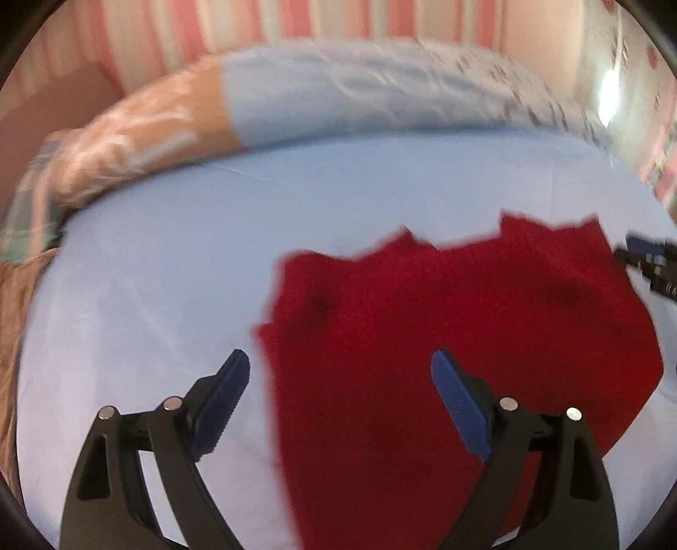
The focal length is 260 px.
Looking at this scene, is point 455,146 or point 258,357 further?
point 455,146

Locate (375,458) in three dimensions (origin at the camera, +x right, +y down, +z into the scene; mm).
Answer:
(22, 113, 133)

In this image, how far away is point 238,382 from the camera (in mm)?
101

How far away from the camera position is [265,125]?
0.38m

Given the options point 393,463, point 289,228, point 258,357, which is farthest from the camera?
point 289,228

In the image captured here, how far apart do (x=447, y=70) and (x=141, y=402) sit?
69.6cm

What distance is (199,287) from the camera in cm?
25.0

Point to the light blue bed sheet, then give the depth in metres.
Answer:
(169, 262), 0.275 metres

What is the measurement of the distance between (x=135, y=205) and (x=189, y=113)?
0.20m

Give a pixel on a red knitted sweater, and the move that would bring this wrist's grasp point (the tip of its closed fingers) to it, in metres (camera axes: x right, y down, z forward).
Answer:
[444,338], offset (0.080, 0.011, 0.051)

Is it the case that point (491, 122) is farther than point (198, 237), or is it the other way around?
point (491, 122)

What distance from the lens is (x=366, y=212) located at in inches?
11.51

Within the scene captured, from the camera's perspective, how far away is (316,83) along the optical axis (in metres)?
0.35

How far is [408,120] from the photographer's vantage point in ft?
1.32

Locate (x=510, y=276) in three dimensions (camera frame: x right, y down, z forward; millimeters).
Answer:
(163, -1, 210)

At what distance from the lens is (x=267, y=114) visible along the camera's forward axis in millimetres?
364

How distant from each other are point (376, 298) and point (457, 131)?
43.3 centimetres

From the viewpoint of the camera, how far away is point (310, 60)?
35.1 centimetres

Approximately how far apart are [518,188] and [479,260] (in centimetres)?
20.9
